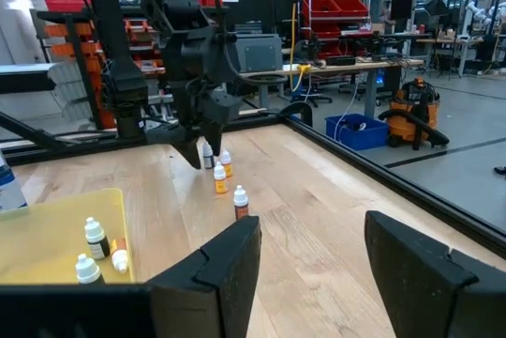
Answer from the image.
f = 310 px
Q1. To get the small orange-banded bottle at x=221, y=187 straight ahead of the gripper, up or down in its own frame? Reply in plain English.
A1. You'd move down.

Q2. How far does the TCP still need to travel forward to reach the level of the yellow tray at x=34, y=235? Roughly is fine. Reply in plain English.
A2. About 7 in along the axis.

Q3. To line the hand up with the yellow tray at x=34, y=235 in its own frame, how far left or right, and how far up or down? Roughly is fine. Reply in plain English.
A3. It's 11 in left and 5 in down.

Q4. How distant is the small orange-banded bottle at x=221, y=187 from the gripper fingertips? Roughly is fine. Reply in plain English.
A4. 15 in.

